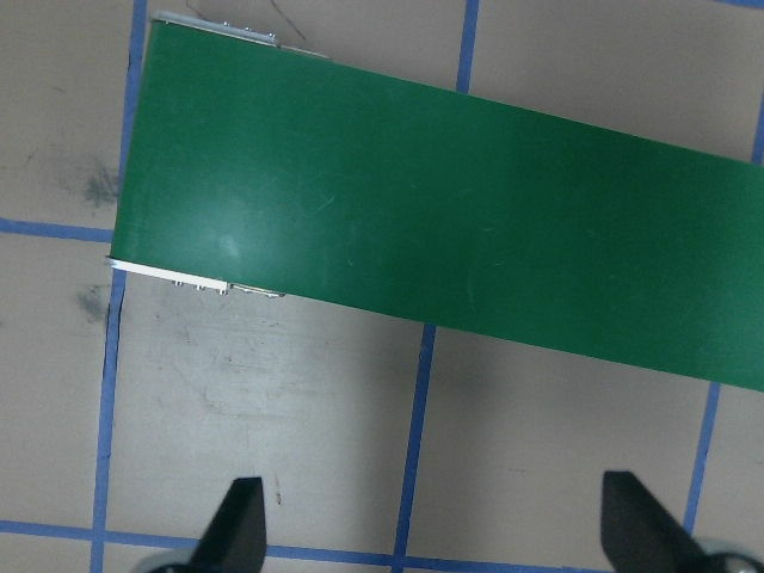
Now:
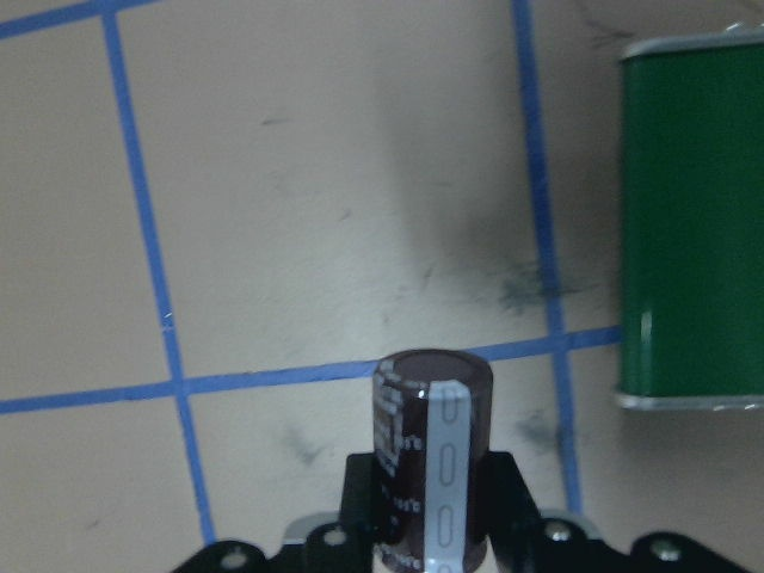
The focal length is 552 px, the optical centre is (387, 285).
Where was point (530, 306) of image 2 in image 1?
[106, 202]
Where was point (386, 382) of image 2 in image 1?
moved
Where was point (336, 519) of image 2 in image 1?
on the gripper
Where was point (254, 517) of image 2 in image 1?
out of view
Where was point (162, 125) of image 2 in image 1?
out of view
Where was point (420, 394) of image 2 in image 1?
out of view
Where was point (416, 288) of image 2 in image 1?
[19, 165]
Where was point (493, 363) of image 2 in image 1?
[69, 240]
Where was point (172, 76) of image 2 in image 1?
out of view
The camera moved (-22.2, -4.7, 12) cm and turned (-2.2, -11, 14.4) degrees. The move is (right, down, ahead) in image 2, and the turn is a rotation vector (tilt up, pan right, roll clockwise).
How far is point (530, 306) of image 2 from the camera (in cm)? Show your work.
Same point in image 1: (106, 202)
Lens distortion: small
Corrected for the turn = (106, 202) rotated by (2.2, 11, -14.4) degrees = (214, 242)
Parallax in x = 214 - 530 = -316 px
Pixels from centre = 214 - 387 = -173 px
Depth = (focal length * move right - pixels from centre * move ahead) / parallax = (552 * (-22.2) - (-173) * 12) / (-316) = (-12254.4 - (-2076)) / (-316) = -10178.4 / (-316) = 32.2 cm
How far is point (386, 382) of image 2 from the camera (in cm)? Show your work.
Same point in image 1: it moved, so can't triangulate
Depth ~ 13.6 cm
